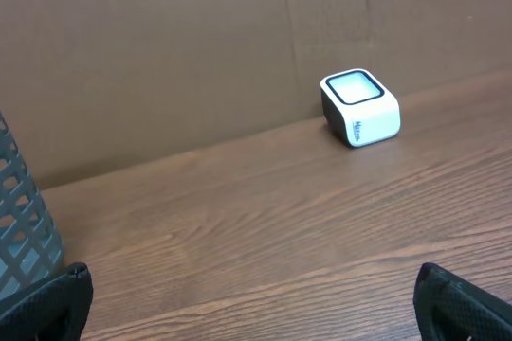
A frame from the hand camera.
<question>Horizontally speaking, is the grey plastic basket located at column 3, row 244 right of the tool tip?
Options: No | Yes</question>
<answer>No</answer>
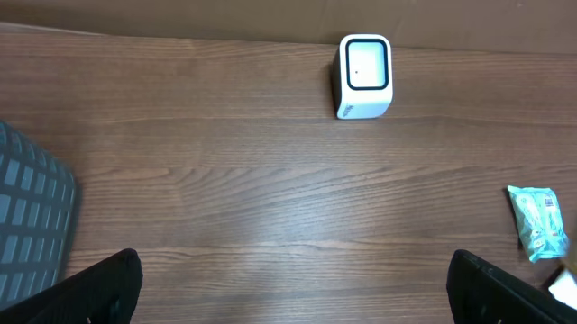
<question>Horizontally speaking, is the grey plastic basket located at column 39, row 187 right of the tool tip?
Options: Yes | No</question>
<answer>No</answer>
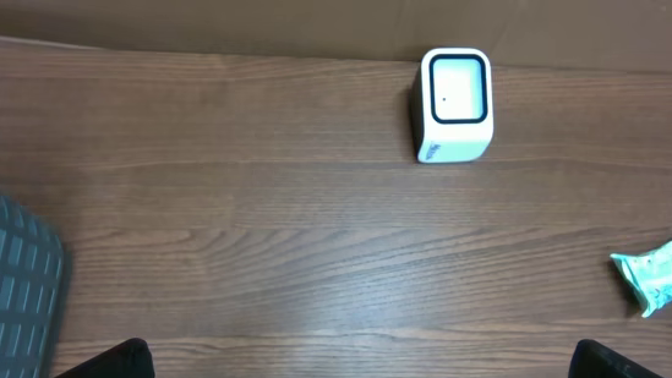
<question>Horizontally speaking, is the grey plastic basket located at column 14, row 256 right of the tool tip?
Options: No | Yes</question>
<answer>No</answer>
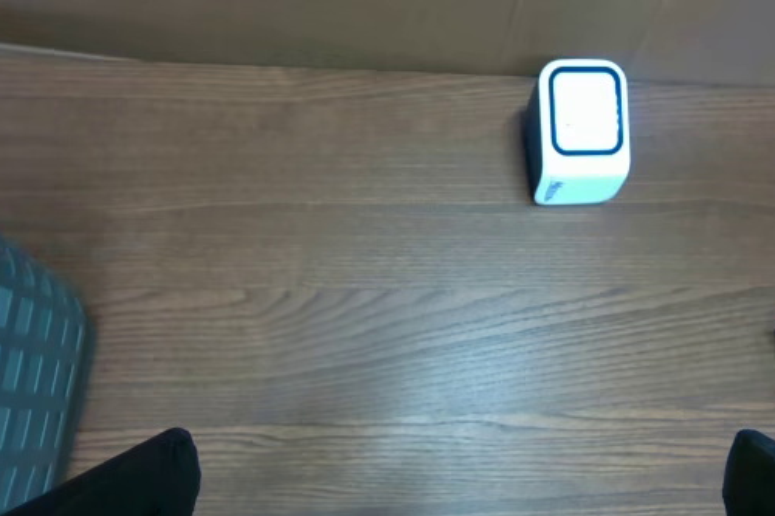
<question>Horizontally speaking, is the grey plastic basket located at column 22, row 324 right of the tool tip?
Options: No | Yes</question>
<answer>No</answer>
